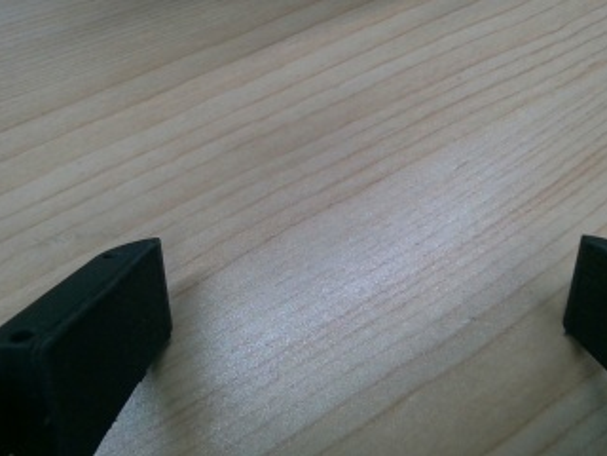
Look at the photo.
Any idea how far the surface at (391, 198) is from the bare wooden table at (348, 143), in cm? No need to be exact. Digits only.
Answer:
3
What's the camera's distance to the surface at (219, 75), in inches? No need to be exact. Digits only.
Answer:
7
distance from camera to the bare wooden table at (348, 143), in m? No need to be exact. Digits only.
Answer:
0.15
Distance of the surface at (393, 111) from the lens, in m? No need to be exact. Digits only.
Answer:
0.16
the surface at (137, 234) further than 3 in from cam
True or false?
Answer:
true
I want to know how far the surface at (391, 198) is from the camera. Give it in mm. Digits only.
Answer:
143
